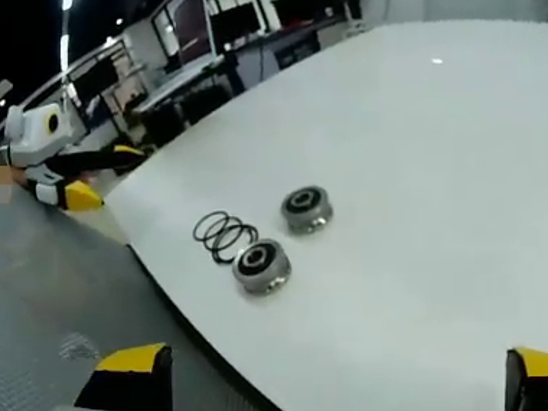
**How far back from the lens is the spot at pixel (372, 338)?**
The camera's distance to the spot at pixel (372, 338) comes out to 15.4 cm.

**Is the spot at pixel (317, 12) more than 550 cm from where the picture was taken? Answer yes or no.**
no

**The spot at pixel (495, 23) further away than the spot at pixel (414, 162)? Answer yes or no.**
yes

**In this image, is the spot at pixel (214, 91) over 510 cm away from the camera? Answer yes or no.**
no

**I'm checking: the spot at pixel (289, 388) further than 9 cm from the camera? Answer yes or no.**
yes

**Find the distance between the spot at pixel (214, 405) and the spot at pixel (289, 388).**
The vector from the spot at pixel (214, 405) to the spot at pixel (289, 388) has a length of 5.5 cm.

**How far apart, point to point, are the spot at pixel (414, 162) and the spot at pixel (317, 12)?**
Taking depth into account, the spot at pixel (414, 162) and the spot at pixel (317, 12) are 307.9 cm apart.

